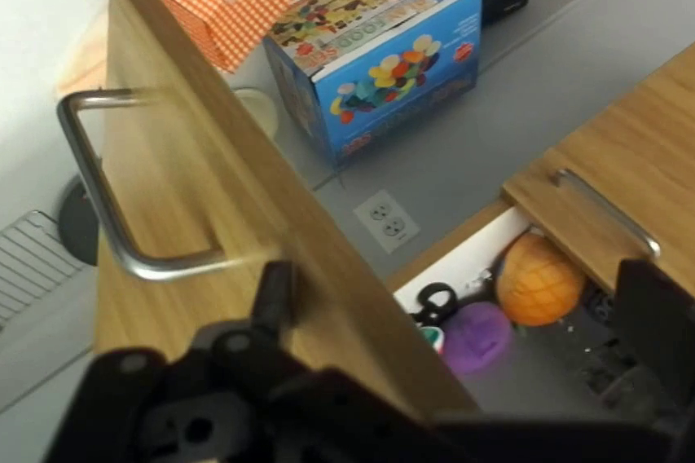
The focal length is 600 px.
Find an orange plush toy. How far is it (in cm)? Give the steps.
Location: (538, 275)
Edge pixels: (504, 256), (565, 314)
Apparent size = sqrt((565 - 504)**2 + (314 - 256)**2) = 84 px
True size ~ 8.2 cm
Distance = focal length * true size / apparent size = 600 * 8.2 / 84 = 58.6 cm
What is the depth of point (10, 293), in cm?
98.8
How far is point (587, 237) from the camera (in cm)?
50.8
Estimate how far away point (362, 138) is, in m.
0.918
